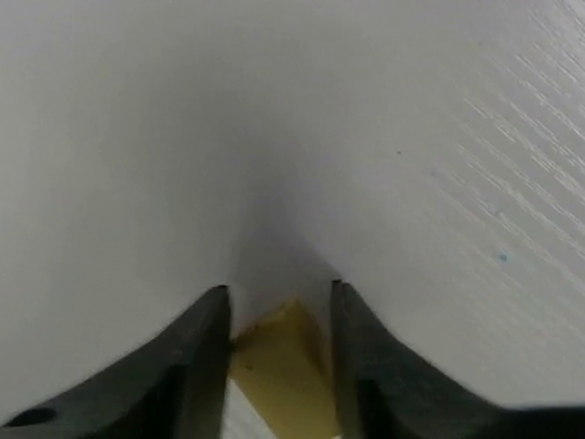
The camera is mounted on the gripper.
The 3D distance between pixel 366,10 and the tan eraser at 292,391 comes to 9 cm.
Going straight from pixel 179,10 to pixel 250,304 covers 7 cm.
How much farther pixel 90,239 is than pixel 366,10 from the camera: 3 cm.
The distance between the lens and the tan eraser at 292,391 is 14 cm.
